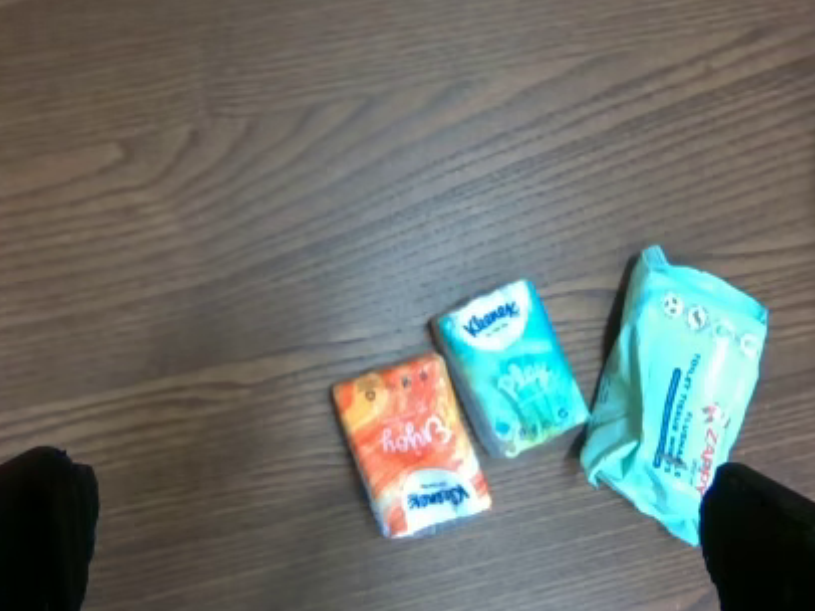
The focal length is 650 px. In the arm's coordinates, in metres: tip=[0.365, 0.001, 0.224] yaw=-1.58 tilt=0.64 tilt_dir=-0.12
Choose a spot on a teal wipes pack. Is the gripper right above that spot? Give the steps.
Teal wipes pack: pixel (679, 376)
Spot straight below the gripper: (355, 412)
Error right in the image ≈ 0.156 m
Error up in the image ≈ 0.016 m
Image right, in the arm's axes = (cos(yaw), sin(yaw)) = (cos(-1.58), sin(-1.58)) = (-0.009, -1.000)
Image up, in the arm's axes = (-sin(yaw), cos(yaw)) = (1.000, -0.009)
Move = error right * image right + error up * image up = 0.156 * (-0.009, -1.000) + 0.016 * (1.000, -0.009) = (0.015, -0.156) m
New position = tip + move = (0.365, 0.001) + (0.015, -0.156) = (0.380, -0.155) m
Length of the move = sqrt(0.015^2 + (-0.156)^2) = 0.157 m
Lined up (within 0.02 m)? 0.157 >= 0.02, so no
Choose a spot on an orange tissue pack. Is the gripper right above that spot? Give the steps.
Orange tissue pack: pixel (398, 406)
Spot straight below the gripper: (355, 412)
Error right in the image ≈ 0.019 m
Error up in the image ≈ 0.002 m
Image right, in the arm's axes = (cos(yaw), sin(yaw)) = (cos(-1.58), sin(-1.58)) = (-0.009, -1.000)
Image up, in the arm's axes = (-sin(yaw), cos(yaw)) = (1.000, -0.009)
Move = error right * image right + error up * image up = 0.019 * (-0.009, -1.000) + 0.002 * (1.000, -0.009) = (0.002, -0.019) m
New position = tip + move = (0.365, 0.001) + (0.002, -0.019) = (0.367, -0.018) m
Length of the move = sqrt(0.002^2 + (-0.019)^2) = 0.019 m
Lined up (within 0.02 m)? 0.019 < 0.02, so yes
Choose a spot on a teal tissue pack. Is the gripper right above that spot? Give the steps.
Teal tissue pack: pixel (496, 336)
Spot straight below the gripper: (355, 412)
Error right in the image ≈ 0.065 m
Error up in the image ≈ 0.035 m
Image right, in the arm's axes = (cos(yaw), sin(yaw)) = (cos(-1.58), sin(-1.58)) = (-0.009, -1.000)
Image up, in the arm's axes = (-sin(yaw), cos(yaw)) = (1.000, -0.009)
Move = error right * image right + error up * image up = 0.065 * (-0.009, -1.000) + 0.035 * (1.000, -0.009) = (0.034, -0.065) m
New position = tip + move = (0.365, 0.001) + (0.034, -0.065) = (0.399, -0.064) m
Length of the move = sqrt(0.034^2 + (-0.065)^2) = 0.073 m
Lined up (within 0.02 m)? 0.073 >= 0.02, so no
